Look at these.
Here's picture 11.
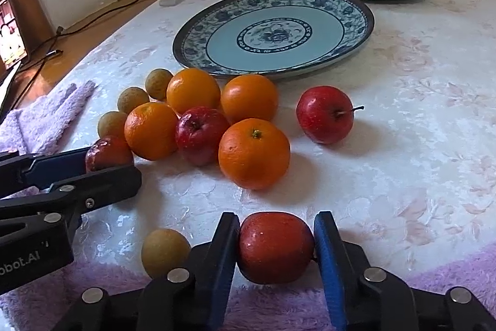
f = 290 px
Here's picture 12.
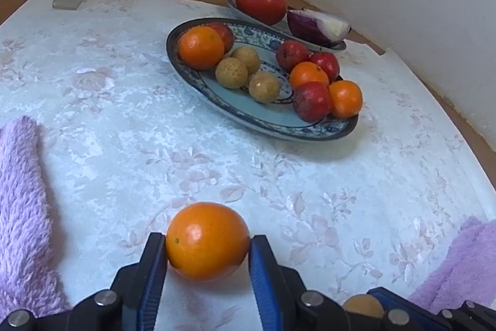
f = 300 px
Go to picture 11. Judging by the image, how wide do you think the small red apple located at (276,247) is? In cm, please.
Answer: Side to side, the width of the small red apple located at (276,247) is about 2.8 cm.
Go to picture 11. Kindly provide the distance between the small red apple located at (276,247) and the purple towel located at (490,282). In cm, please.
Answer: The purple towel located at (490,282) lies at a distance from the small red apple located at (276,247) of about 9.7 cm.
